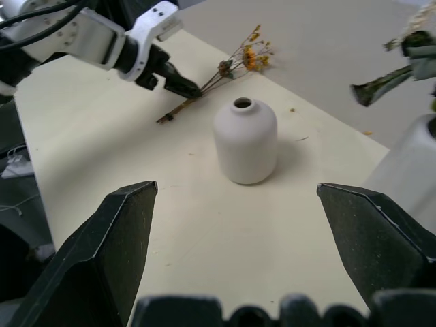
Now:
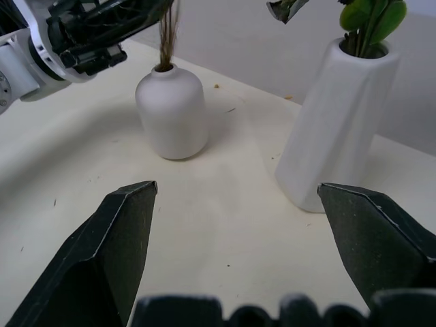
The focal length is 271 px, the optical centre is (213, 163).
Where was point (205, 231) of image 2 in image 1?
[256, 260]
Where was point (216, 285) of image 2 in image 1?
hidden
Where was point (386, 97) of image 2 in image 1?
out of view
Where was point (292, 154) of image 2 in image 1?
hidden
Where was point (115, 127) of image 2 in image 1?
[192, 140]
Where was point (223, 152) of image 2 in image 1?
[287, 183]
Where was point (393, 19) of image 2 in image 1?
out of view
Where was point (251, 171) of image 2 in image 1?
[312, 208]
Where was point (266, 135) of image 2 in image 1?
[335, 173]
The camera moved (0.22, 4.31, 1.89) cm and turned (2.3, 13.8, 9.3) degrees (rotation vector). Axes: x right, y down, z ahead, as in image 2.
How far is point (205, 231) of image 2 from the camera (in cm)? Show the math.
In image 1: (256, 260)
Lens distortion: small
Without the rotation = (256, 260) rotated by (-2.3, -13.8, -9.3) degrees = (207, 268)
Parallax in y = 268 - 231 = 37 px
Pixels from centre = 268 - 163 = 105 px
Depth = (focal length * move down - pixels from centre * move ahead) / parallax = (271 * 4.31 - 105 * 1.89) / 37 = (1168.01 - 198.45) / 37 = 969.56 / 37 = 26.2 cm
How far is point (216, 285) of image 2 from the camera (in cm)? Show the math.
In image 1: hidden, so can't triangulate
Depth by eye ≈ 22.5 cm
